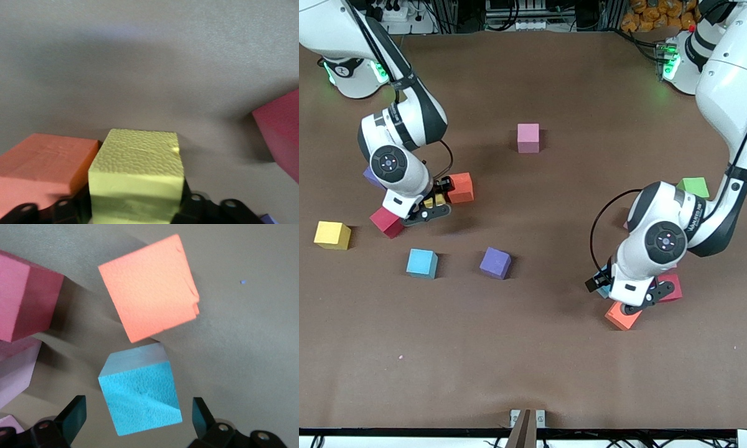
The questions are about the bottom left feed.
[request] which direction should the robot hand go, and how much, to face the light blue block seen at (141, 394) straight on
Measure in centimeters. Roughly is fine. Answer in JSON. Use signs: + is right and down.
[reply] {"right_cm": 0, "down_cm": -2}
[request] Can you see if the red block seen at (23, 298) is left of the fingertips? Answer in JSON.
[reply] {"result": true}
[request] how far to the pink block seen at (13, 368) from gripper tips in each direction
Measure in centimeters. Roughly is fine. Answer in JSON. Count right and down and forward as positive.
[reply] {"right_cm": -11, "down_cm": -3, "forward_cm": 0}
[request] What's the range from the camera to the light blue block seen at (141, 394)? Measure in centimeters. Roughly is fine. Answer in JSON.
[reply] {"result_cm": 15}
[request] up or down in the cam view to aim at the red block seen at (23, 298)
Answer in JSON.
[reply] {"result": "up"}
